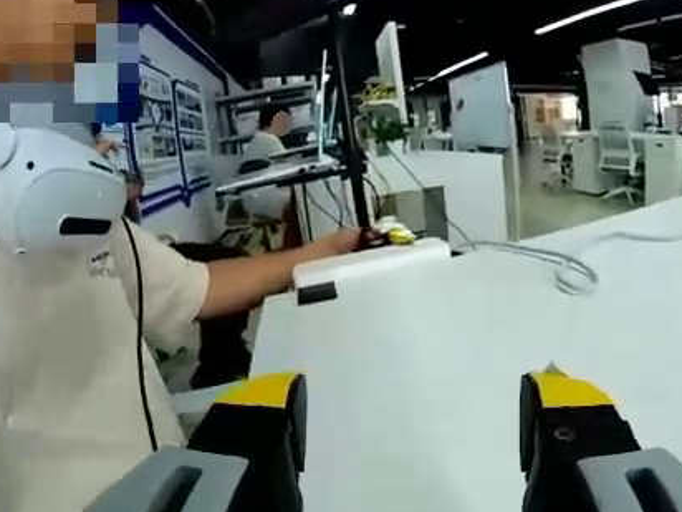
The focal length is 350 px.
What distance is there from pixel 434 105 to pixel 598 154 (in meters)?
3.016

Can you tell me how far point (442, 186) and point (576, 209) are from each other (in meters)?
2.158

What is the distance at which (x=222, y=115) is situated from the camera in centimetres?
476.2

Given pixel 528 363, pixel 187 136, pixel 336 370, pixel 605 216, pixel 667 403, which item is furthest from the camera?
pixel 187 136

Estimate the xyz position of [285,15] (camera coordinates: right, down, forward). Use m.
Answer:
(-0.170, -0.586, 0.721)

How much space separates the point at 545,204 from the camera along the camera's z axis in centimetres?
333.6

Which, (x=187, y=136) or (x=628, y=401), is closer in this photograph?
(x=628, y=401)

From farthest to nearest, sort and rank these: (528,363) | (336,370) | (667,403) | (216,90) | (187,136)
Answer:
(216,90) → (187,136) → (336,370) → (528,363) → (667,403)

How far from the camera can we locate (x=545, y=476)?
5.9cm

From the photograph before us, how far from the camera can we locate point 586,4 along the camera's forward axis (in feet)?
9.064

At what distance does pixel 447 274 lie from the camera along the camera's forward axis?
17.00 inches

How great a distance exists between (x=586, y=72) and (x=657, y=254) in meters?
5.876

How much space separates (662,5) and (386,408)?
18.874 feet

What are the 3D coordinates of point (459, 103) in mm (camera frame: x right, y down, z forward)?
(951, -1267, 2582)

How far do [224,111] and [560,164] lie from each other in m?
4.946

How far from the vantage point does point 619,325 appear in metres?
0.234

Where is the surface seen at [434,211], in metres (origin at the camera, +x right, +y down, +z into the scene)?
(0.555, -0.266, 2.022)

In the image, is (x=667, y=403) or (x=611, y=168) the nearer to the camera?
(x=667, y=403)

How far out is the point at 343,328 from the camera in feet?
1.143

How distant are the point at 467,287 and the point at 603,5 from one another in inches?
189.22

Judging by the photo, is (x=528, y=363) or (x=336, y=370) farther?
(x=336, y=370)

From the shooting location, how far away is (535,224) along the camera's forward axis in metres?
2.799

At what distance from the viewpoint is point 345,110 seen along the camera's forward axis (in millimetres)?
834
